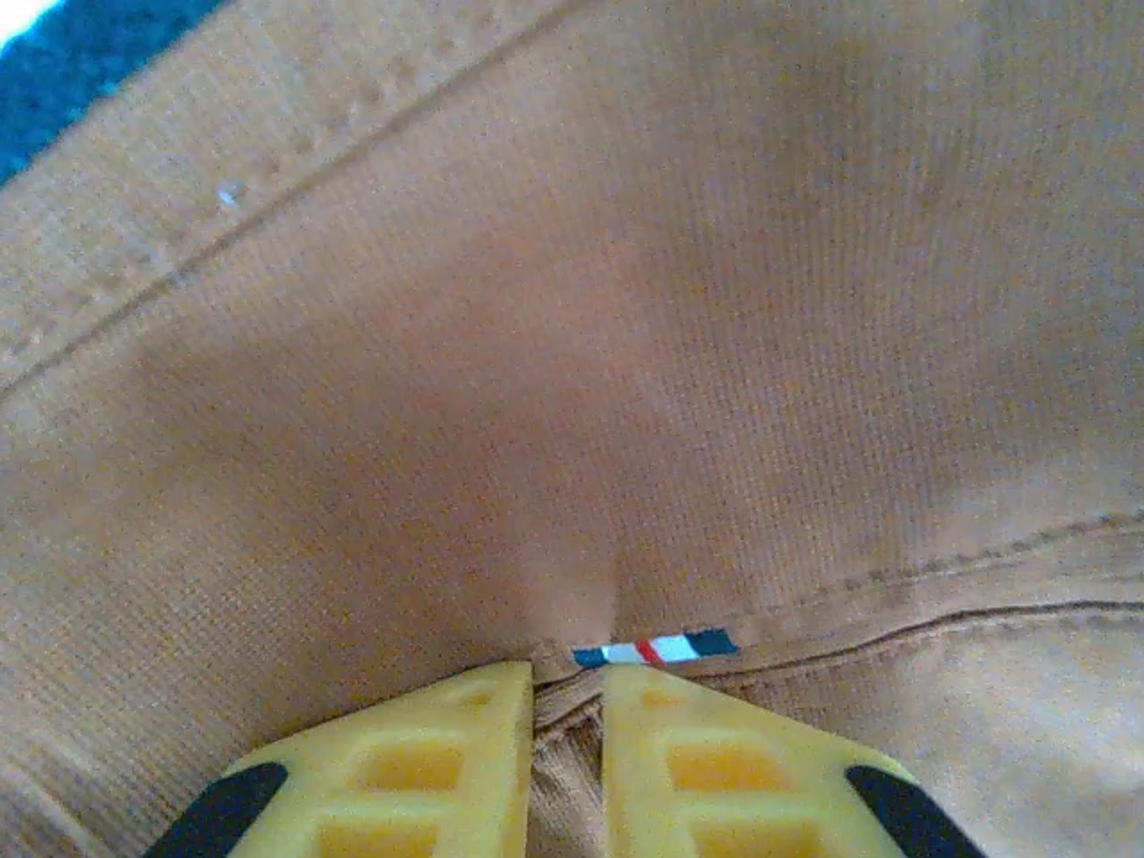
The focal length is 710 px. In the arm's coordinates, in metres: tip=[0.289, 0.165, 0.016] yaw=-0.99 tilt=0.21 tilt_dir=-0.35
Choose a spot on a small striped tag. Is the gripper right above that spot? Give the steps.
Small striped tag: pixel (653, 651)
Spot straight below the gripper: (566, 691)
Gap right in the picture ≈ 0.010 m
Gap up in the picture ≈ 0.009 m
Picture right, in the arm's axes = (cos(yaw), sin(yaw)) = (cos(-0.99), sin(-0.99)) = (0.549, -0.836)
Picture up, in the arm's axes = (-sin(yaw), cos(yaw)) = (0.836, 0.549)
Move = gap right · picture right + gap up · picture up = 0.010 · (0.549, -0.836) + 0.009 · (0.836, 0.549) = (0.013, -0.003) m
New position = tip + move = (0.289, 0.165) + (0.013, -0.003) = (0.302, 0.162) m
Distance to move = √(0.013² + (-0.003)²) = 0.013 m
Lined up (within 0.02 m)? 0.013 < 0.02, so yes
